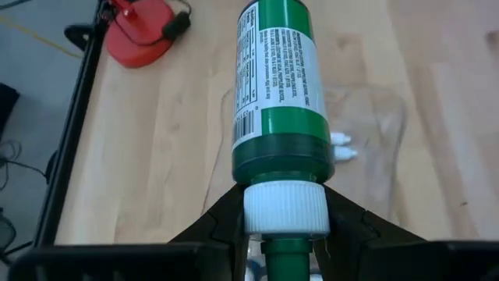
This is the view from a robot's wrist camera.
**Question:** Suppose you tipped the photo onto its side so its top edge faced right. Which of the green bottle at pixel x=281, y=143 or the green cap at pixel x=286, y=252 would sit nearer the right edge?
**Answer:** The green bottle.

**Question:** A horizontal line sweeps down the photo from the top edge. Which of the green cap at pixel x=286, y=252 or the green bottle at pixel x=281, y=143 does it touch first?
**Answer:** The green bottle.

